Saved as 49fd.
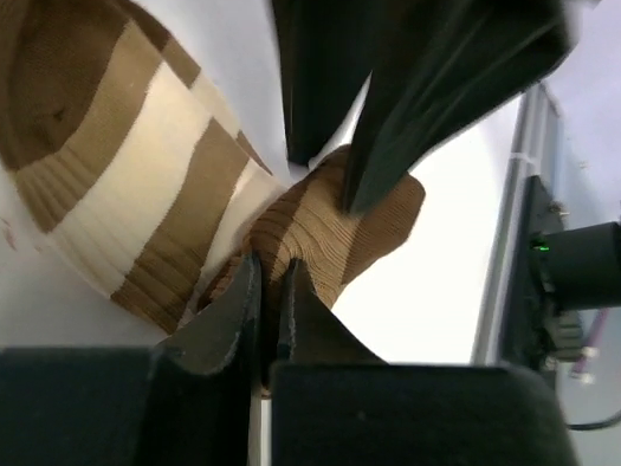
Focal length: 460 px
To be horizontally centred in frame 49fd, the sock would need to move right.
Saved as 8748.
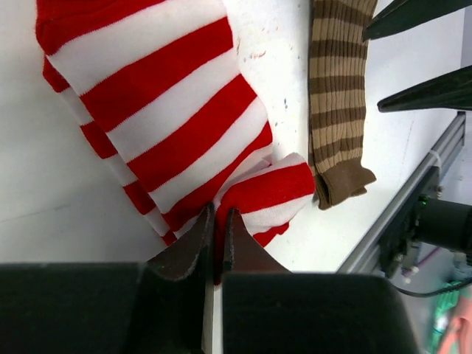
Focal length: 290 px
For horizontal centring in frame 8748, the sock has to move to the right.
